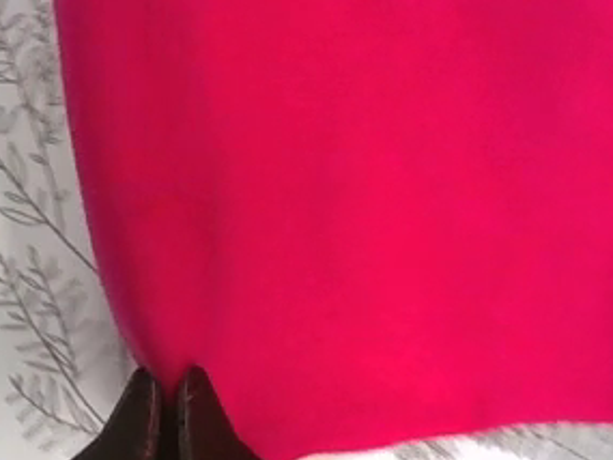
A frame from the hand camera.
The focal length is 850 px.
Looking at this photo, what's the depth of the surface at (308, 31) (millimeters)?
155 millimeters.
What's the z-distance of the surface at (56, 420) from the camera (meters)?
0.176 meters.
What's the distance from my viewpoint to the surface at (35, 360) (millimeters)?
171 millimeters.
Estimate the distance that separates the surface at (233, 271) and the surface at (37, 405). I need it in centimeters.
5.6 centimeters.
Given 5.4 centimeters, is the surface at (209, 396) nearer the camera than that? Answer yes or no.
No.
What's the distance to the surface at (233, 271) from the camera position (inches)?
6.1 inches.
